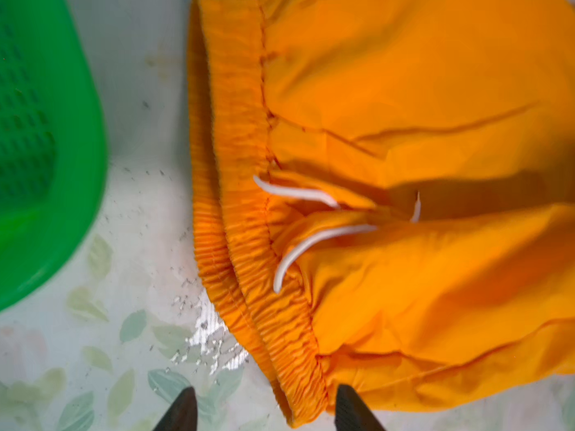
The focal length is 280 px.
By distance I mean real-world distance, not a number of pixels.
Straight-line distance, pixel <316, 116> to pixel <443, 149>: 0.121 m.
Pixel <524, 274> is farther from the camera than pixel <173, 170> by 0.037 m.
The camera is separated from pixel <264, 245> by 0.183 m.
